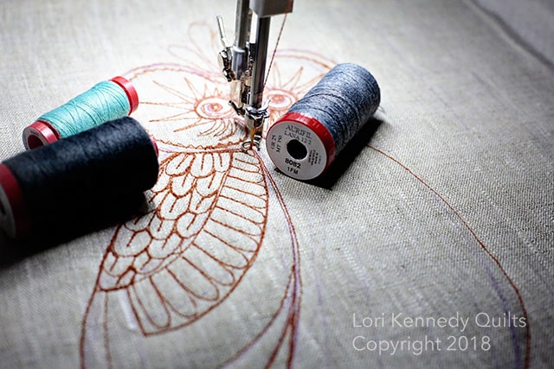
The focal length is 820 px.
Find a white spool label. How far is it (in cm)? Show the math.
Pixel: (296, 149)
Edge pixels: (271, 127), (322, 172)
Apparent span = sqrt((322 - 271)^2 + (172 - 127)^2) = 68 px
Real span ≈ 2.4 cm
Depth = focal length * real span / apparent span = 820 * 2.4 / 68 = 28.9 cm
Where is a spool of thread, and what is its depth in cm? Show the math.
Pixel: (323, 122)
Edge pixels: (279, 168), (370, 73)
Apparent span = sqrt((370 - 279)^2 + (168 - 73)^2) = 132 px
Real span ≈ 4.7 cm
Depth = focal length * real span / apparent span = 820 * 4.7 / 132 = 29.2 cm
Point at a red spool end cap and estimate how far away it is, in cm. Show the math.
Pixel: (315, 130)
Edge pixels: (290, 111), (335, 151)
Apparent span = sqrt((335 - 290)^2 + (151 - 111)^2) = 60 px
Real span ≈ 2.1 cm
Depth = focal length * real span / apparent span = 820 * 2.1 / 60 = 28.7 cm
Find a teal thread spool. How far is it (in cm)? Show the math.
Pixel: (83, 112)
Edge pixels: (23, 140), (134, 89)
Apparent span = sqrt((134 - 23)^2 + (140 - 89)^2) = 122 px
Real span ≈ 4.4 cm
Depth = focal length * real span / apparent span = 820 * 4.4 / 122 = 29.6 cm
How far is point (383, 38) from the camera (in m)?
0.39
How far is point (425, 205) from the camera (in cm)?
29.5
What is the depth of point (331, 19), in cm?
39.7
